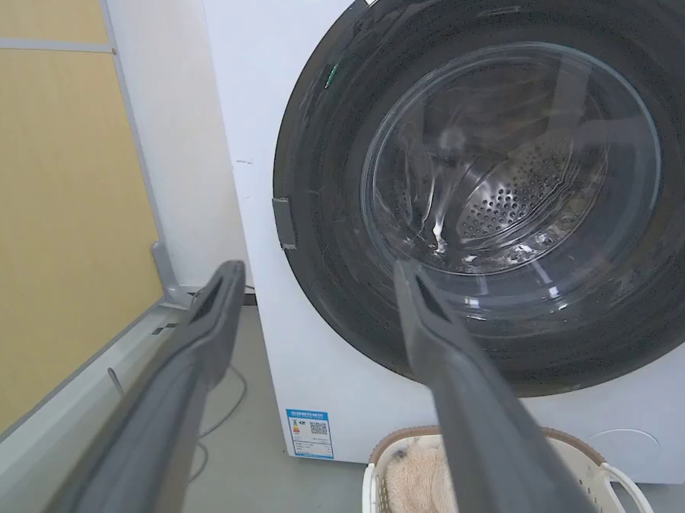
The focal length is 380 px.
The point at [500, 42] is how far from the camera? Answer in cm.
approximately 34.3 centimetres

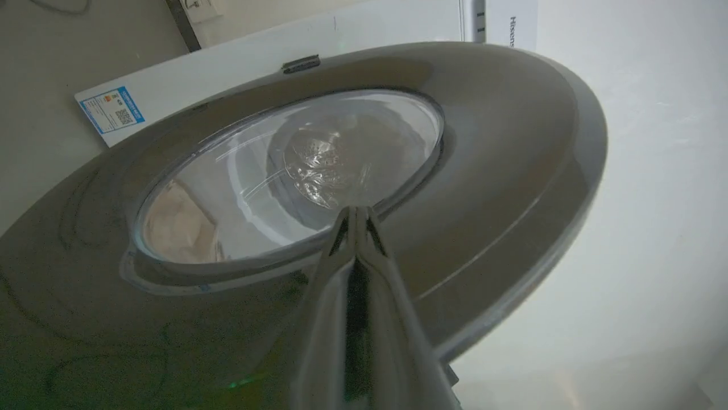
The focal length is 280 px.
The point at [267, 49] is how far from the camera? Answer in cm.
approximately 45.6 centimetres

